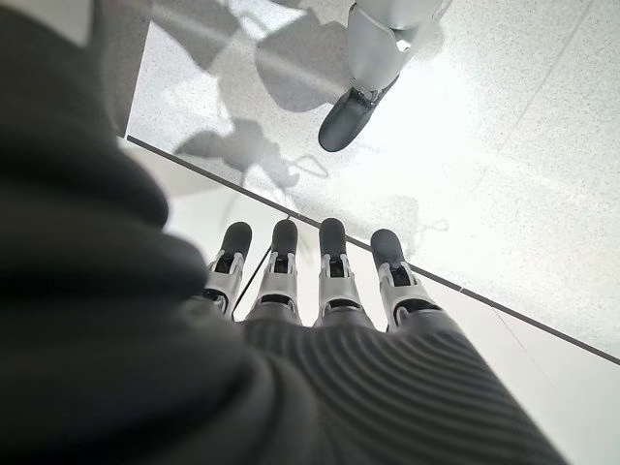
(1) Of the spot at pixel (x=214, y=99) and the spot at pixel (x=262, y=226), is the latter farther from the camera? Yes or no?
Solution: No
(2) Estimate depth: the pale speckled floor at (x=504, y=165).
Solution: The pale speckled floor at (x=504, y=165) sits about 0.515 metres away.
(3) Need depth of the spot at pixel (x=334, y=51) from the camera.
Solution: It's about 0.501 metres away.
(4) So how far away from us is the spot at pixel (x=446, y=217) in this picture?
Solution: Depth: 0.559 metres.
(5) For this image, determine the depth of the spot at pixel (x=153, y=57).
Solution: Its depth is about 0.556 metres.
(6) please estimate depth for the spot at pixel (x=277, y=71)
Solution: 0.527 metres, roughly.
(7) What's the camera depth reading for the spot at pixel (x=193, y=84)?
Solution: Close to 0.559 metres.
